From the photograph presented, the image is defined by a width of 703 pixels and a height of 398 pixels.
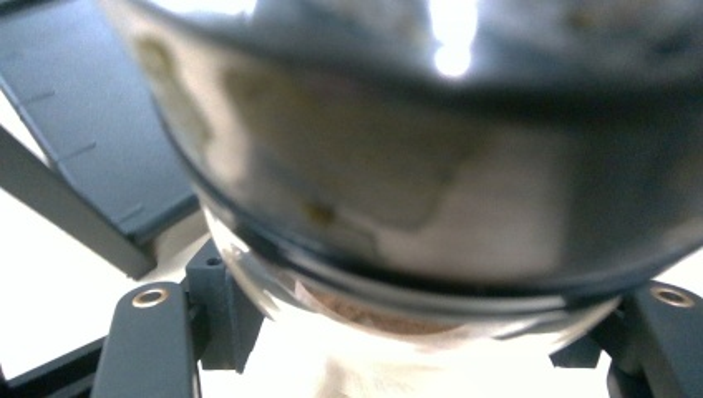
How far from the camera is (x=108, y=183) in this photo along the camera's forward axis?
0.586 ft

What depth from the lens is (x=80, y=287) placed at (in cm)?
16.1

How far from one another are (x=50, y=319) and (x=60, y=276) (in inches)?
0.77

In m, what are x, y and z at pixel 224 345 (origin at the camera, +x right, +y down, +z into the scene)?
(-0.027, 0.031, 0.076)

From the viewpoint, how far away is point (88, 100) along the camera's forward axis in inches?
8.09

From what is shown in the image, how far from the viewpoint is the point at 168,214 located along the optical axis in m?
0.172

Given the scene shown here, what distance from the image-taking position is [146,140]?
19.4cm

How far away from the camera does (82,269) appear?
0.543ft

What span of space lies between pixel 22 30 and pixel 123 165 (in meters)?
0.136

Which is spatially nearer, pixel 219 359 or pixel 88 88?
pixel 219 359

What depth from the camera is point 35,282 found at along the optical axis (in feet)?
0.525

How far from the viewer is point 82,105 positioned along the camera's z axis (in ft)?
0.667

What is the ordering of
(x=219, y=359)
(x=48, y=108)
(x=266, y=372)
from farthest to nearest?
1. (x=48, y=108)
2. (x=266, y=372)
3. (x=219, y=359)

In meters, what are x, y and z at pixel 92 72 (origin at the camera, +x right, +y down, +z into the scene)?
(-0.158, -0.077, 0.217)

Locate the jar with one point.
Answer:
(398, 166)

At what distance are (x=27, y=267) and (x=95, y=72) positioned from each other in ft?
0.399

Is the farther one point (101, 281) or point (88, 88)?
point (88, 88)

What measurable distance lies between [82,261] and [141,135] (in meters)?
0.071
